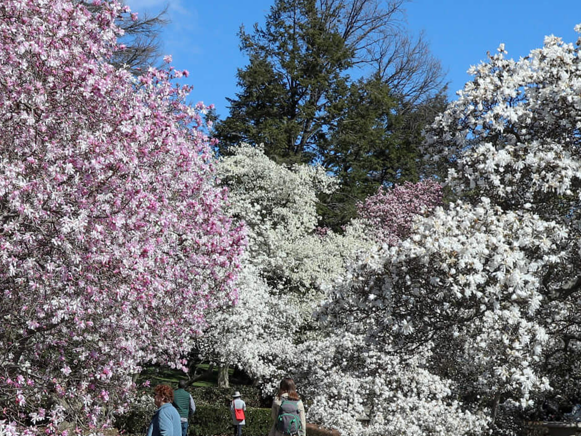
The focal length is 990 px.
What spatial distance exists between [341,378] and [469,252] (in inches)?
430

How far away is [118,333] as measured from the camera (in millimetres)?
11895

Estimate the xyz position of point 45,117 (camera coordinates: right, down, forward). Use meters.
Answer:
(-2.47, -1.01, 10.00)

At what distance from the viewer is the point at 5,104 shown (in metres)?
9.62

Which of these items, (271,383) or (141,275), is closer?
(141,275)

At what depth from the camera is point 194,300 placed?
587 inches

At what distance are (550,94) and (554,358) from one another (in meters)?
3.28

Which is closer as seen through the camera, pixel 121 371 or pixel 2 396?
pixel 2 396

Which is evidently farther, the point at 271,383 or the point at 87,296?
the point at 271,383

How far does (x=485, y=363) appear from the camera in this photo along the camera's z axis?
10174mm

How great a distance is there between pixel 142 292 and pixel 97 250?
128cm

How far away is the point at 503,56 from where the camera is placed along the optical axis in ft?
34.6

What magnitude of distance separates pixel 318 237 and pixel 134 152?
27581 millimetres

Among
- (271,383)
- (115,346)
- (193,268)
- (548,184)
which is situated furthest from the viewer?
(271,383)

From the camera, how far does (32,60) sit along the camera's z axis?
9775 millimetres

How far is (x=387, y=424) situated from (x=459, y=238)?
26.7ft

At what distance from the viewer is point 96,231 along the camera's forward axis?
9.72 m

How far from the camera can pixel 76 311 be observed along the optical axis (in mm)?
10289

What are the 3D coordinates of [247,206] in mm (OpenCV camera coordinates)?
(-1642, -436, 37443)

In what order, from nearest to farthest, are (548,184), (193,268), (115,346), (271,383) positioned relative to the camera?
(548,184)
(115,346)
(193,268)
(271,383)

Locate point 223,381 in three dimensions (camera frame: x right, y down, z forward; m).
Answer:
(-2.41, 5.88, 35.15)

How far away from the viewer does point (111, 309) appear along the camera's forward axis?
11.2 m

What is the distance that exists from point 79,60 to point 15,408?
143 inches
